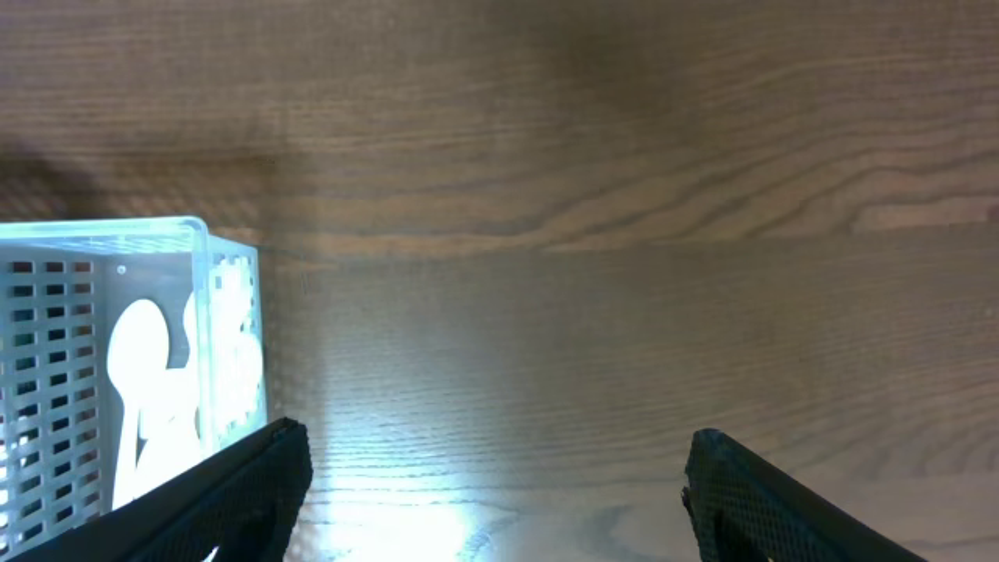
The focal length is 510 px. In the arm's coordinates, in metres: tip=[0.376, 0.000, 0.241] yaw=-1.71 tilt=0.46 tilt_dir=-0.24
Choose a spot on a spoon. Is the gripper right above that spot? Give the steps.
Spoon: at (141, 336)
Where the gripper would land: (477, 340)
Offset right in the picture: about -0.222 m
Offset up in the picture: about 0.001 m
Picture right, in the arm's axes = (cos(yaw), sin(yaw)) = (cos(-1.71), sin(-1.71)) = (-0.139, -0.990)
Picture up, in the arm's axes = (-sin(yaw), cos(yaw)) = (0.990, -0.139)
Move = offset right * picture right + offset up * picture up = -0.222 * (-0.139, -0.990) + 0.001 * (0.990, -0.139) = (0.032, 0.220) m
Target = tip + move = (0.376, 0.000) + (0.032, 0.220) = (0.408, 0.220) m
Length of the move = sqrt(0.032^2 + 0.220^2) = 0.222 m
Lined up (within 0.02 m)? 0.222 >= 0.02, so no
